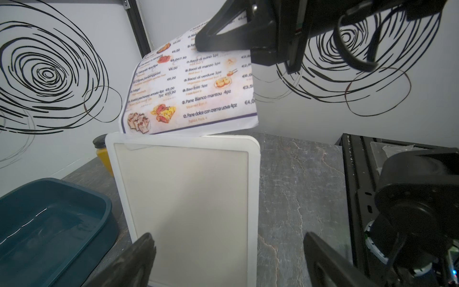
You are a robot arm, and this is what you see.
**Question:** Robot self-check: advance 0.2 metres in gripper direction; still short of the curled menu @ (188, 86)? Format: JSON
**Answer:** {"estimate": false}

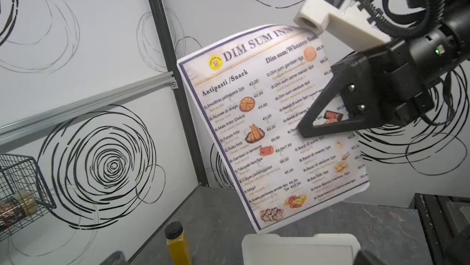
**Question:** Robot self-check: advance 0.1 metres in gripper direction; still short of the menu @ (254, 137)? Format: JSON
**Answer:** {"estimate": true}

